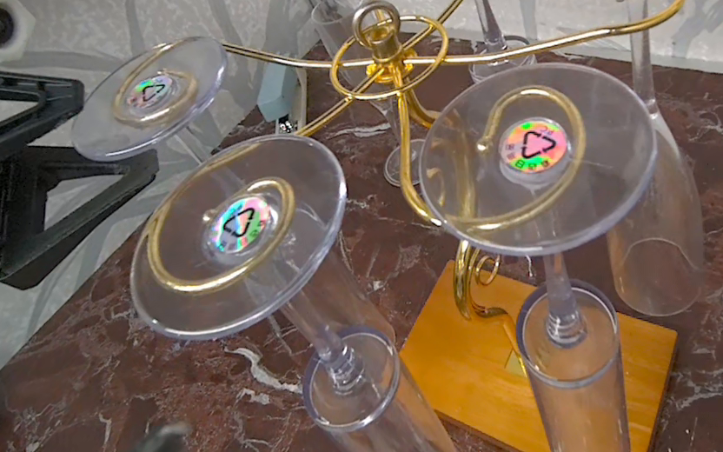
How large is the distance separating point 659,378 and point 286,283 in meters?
0.357

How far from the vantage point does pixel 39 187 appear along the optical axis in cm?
33.0

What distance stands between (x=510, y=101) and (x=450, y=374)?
35.2 cm

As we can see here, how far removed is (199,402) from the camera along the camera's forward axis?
2.058 ft

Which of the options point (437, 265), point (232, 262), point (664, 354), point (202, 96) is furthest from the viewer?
point (437, 265)

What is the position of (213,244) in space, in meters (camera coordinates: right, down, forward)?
(-0.045, 0.004, 0.203)

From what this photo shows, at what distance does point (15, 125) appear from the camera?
10.32 inches

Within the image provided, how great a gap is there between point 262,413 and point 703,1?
1.969 ft

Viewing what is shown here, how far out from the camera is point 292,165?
8.23 inches

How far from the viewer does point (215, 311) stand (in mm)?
186

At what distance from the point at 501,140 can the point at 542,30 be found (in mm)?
649

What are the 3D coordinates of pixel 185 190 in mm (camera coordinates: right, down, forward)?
(-59, -14, 222)

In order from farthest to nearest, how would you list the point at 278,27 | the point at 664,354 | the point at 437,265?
the point at 278,27 → the point at 437,265 → the point at 664,354

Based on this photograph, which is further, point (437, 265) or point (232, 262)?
point (437, 265)

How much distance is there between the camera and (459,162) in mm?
181

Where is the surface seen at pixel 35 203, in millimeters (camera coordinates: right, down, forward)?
(-155, -14, 326)

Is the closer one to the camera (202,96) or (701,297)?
(202,96)

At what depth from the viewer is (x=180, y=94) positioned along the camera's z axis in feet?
0.880

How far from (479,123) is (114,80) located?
7.41 inches

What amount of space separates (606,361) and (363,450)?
0.378ft

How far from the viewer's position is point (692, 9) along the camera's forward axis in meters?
0.586

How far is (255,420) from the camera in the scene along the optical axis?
587 mm
